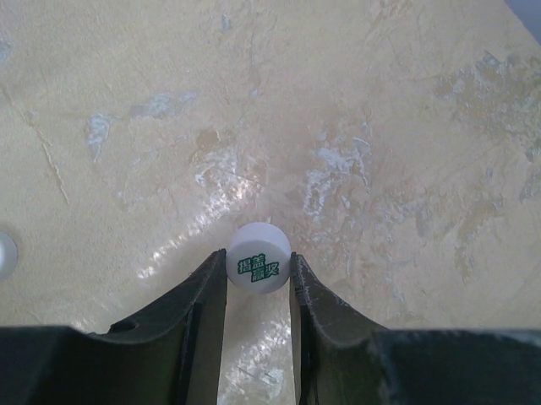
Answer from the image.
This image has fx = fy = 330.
Operator: Guess how far pixel (203, 172) is from the lens.
(1) 8 in
(2) 5 in
Robot: 1
Operator: Estimate the distance from the camera to pixel (212, 77).
(1) 8 in
(2) 18 in
Robot: 1
Operator: Out of pixel (461, 186) and pixel (265, 369), which one is the farther away?
(1) pixel (461, 186)
(2) pixel (265, 369)
Robot: 1
Operator: Are the camera and pixel (476, 256) more than 5 in apart?
(1) No
(2) Yes
Robot: 2
Operator: Checking: how far is pixel (328, 146) from my camera right now?
(1) 5 in
(2) 3 in
(3) 9 in
(4) 16 in
Robot: 3
